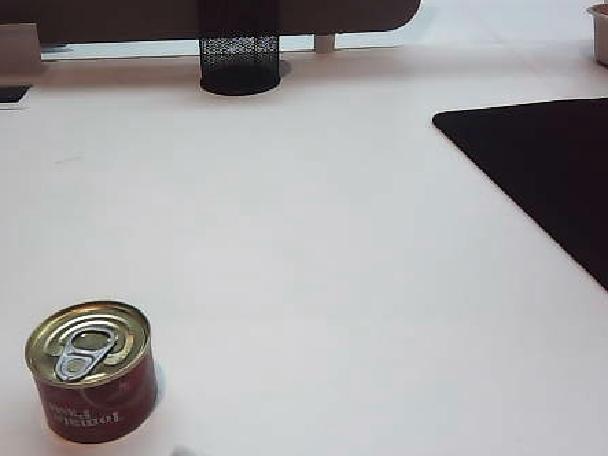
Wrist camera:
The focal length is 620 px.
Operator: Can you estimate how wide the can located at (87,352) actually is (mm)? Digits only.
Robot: 50
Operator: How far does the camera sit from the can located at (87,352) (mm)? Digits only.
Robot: 269
